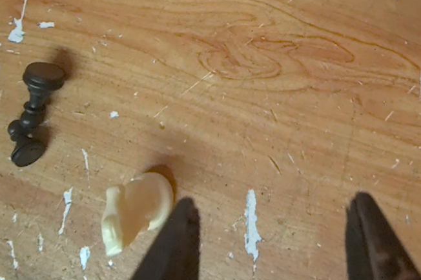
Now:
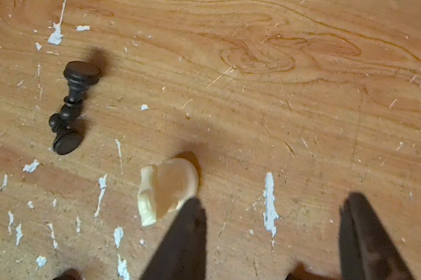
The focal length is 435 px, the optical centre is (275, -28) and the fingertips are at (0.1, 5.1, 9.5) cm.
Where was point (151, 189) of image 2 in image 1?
[116, 213]
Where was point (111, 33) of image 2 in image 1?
[78, 31]
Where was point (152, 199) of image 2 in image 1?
[117, 224]
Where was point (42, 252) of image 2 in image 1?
[1, 272]
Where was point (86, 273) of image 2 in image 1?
out of view
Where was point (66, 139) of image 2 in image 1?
[27, 149]
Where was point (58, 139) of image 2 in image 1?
[18, 149]
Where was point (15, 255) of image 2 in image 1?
out of view
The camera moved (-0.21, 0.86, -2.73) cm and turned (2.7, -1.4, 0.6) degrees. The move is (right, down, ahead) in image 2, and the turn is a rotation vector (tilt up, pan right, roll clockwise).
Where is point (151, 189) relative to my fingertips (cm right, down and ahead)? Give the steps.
Same point in image 1: (116, 213)
Lens distortion: small
Without the rotation = (116, 213) rotated by (-2.7, 1.4, -0.6) degrees = (126, 240)
Parallax in y = 240 - 189 = 51 px
Pixels from centre = 240 - (-28) = 268 px
Depth = (focal length · move down - pixels from centre · move ahead) / parallax = (435 · 0.86 - 268 · (-2.73)) / 51 = (374.1 - (-731.64)) / 51 = 1105.74 / 51 = 21.7 cm
Right of the camera ≈ -6.2 cm
Down from the camera ≈ 10.1 cm
Offset = (right, down, depth) - fingertips = (-6.2, 10.1, 21.7) - (0.1, 5.1, 9.5) = (-6.3, 5.0, 12.2) cm
Is that point where the fingertips would close? no
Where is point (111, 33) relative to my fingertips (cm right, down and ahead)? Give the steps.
Same point in image 1: (78, 31)
Lens distortion: small
Without the rotation = (78, 31) rotated by (-2.7, 1.4, -0.6) degrees = (90, 53)
Parallax in x = 90 - 111 = -21 px
Pixels from centre = 90 - 275 = -185 px
Depth = (focal length · move right - pixels from centre · move ahead) / parallax = (435 · (-0.21) - (-185) · (-2.73)) / (-21) = (-91.35 - 505.05) / (-21) = -596.4 / (-21) = 28.4 cm
Right of the camera ≈ -10.7 cm
Down from the camera ≈ 3.7 cm
Offset = (right, down, depth) - fingertips = (-10.7, 3.7, 28.4) - (0.1, 5.1, 9.5) = (-10.8, -1.4, 18.9) cm
Is that point where the fingertips would close? no
